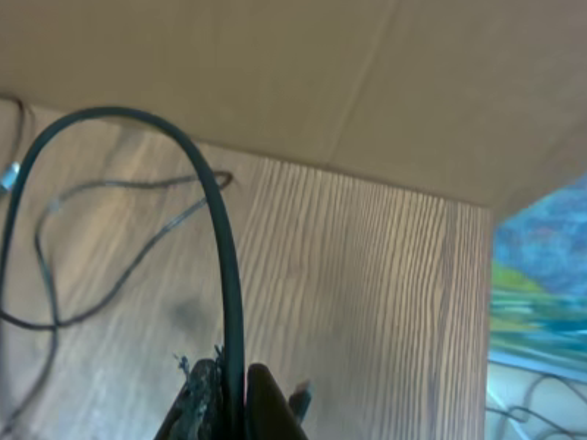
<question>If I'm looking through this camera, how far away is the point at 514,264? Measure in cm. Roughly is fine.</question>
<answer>Close to 72 centimetres.</answer>
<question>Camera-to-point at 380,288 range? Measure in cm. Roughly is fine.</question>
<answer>49 centimetres or so.</answer>
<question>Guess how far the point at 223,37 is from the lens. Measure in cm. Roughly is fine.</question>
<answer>That's 37 centimetres.</answer>
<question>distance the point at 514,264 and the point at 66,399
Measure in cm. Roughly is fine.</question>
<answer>Estimated: 61 centimetres.</answer>
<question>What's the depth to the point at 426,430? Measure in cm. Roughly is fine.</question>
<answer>The depth is 45 centimetres.</answer>
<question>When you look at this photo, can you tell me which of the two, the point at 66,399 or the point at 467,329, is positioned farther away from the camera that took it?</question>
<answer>The point at 467,329, I'd say.</answer>
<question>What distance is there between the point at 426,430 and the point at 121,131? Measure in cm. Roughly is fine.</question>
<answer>Straight line: 44 centimetres.</answer>
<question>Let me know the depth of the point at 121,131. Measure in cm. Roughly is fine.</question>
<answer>The camera is 52 centimetres from the point at 121,131.</answer>
